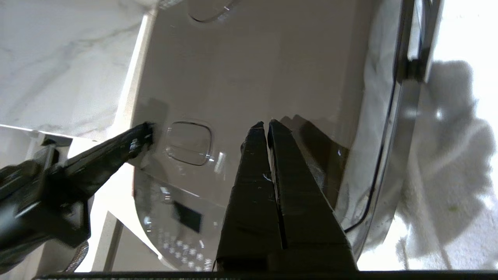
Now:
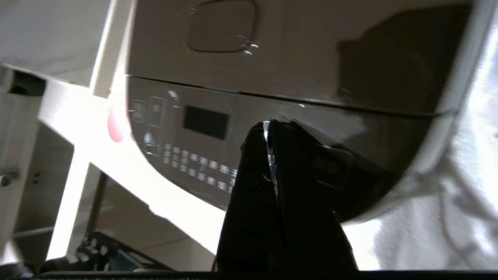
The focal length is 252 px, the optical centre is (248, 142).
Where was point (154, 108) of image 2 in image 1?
[151, 197]
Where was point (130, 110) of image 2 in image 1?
[135, 196]
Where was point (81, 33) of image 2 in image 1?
[103, 98]
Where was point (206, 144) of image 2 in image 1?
[187, 234]
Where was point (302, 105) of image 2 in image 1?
hidden
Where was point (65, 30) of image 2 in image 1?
[90, 98]
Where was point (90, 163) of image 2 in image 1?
[107, 211]
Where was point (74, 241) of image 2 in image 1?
out of view
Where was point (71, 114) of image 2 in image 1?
hidden
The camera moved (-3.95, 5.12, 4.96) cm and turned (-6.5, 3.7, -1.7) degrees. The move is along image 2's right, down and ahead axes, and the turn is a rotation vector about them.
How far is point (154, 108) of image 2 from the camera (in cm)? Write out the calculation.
Match in image 1: (151, 197)
Lens distortion: small
Corrected for the turn = (151, 197) rotated by (6.5, -3.7, 1.7) degrees = (133, 166)
Shift in y = 166 − 108 = 58 px
Pixels from centre = 166 − 142 = 24 px
Depth = (focal length × move down − pixels from centre × move ahead) / shift = (252 × 5.12 − 24 × 4.96) / 58 = (1290.24 − 119.04) / 58 = 1171.2 / 58 = 20.2 cm
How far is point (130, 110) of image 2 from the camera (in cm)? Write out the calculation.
Match in image 1: (135, 196)
Lens distortion: small
Corrected for the turn = (135, 196) rotated by (6.5, -3.7, 1.7) degrees = (116, 164)
Shift in y = 164 − 110 = 54 px
Pixels from centre = 164 − 142 = 22 px
Depth = (focal length × move down − pixels from centre × move ahead) / shift = (252 × 5.12 − 22 × 4.96) / 54 = (1290.24 − 109.12) / 54 = 1181.12 / 54 = 21.9 cm
